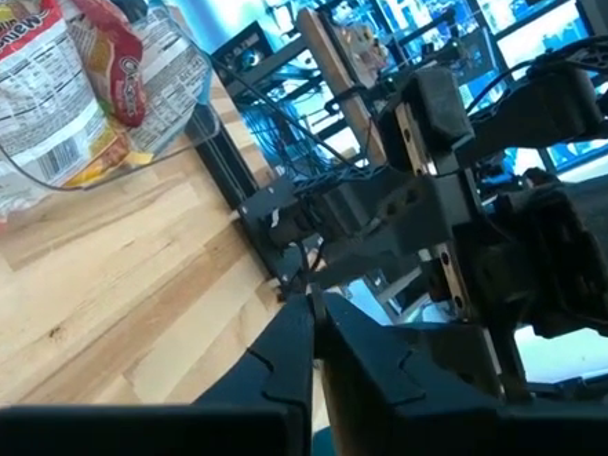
Q: How far back from the lens is the surface at (161, 72)?
1) 40.4 cm
2) 425.5 cm
3) 88.6 cm
4) 194.2 cm
A: 1
Q: How far back from the lens is the surface at (364, 436)?
1) 15.0 cm
2) 6.8 cm
3) 3.1 cm
4) 32.8 cm
A: 2
Q: How far back from the lens is the surface at (254, 26)?
1) 243.9 cm
2) 124.2 cm
3) 63.2 cm
4) 479.3 cm
A: 1
